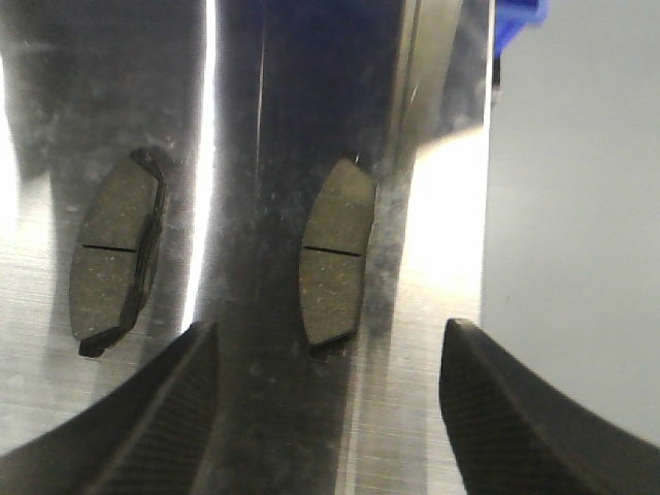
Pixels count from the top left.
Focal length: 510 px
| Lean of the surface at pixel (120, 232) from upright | 86 degrees |
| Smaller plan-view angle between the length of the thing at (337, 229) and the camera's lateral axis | 81 degrees |
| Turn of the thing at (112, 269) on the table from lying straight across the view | 86 degrees |
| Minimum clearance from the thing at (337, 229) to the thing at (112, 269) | 7.9 cm |
